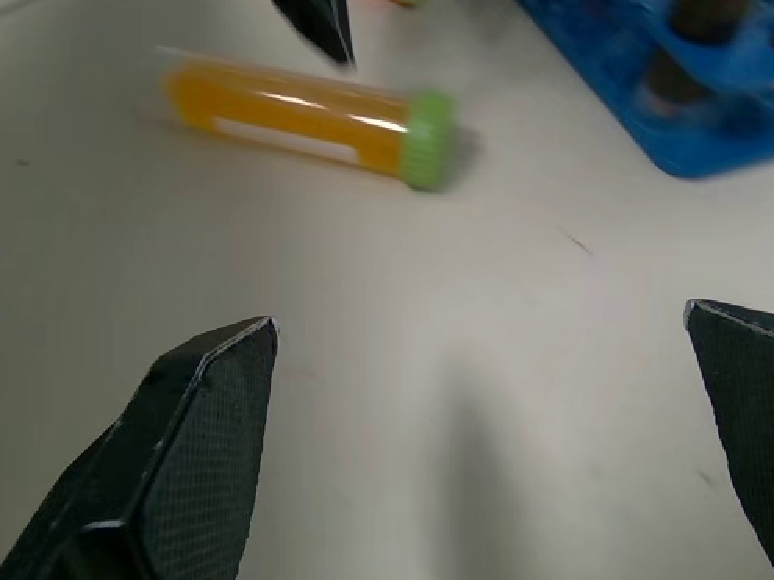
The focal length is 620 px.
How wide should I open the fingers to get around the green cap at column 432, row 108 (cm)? 1.6 cm wide.
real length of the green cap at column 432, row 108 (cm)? Around 3.4 cm, longest side.
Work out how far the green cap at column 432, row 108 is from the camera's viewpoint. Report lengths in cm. That's 21.2 cm.
